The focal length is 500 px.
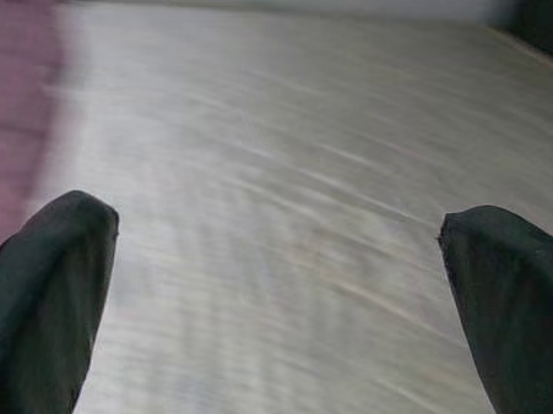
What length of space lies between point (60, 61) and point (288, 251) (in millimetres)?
582

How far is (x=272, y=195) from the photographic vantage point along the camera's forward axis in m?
0.71

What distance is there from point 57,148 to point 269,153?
1.051 ft

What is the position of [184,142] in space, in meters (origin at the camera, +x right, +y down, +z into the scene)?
(-0.145, -0.101, 0.779)

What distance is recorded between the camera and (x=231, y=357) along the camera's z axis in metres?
0.49

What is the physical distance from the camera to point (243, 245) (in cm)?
61.6

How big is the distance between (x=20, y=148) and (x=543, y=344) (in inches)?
28.18

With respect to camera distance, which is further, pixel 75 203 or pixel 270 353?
pixel 270 353

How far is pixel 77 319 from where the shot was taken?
0.08 m

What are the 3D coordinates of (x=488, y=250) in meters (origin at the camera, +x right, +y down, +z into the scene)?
(0.036, 0.007, 0.088)

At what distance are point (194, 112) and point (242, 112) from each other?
86 mm

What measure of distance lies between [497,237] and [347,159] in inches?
29.13

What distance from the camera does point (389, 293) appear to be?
592mm

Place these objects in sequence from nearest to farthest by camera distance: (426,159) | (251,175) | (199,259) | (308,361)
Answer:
(308,361), (199,259), (251,175), (426,159)

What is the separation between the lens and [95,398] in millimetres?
432

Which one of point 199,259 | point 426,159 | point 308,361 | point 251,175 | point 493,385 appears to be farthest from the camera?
point 426,159

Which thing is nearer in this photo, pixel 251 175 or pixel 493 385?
pixel 493 385

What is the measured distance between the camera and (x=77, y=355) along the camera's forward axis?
0.08 meters

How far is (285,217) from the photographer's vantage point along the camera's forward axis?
2.209 feet

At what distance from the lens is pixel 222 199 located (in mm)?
683

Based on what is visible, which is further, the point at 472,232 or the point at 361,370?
the point at 361,370

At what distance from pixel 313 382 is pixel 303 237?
21.0cm

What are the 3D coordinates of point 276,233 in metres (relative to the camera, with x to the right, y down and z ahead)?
(0.000, 0.034, 0.645)
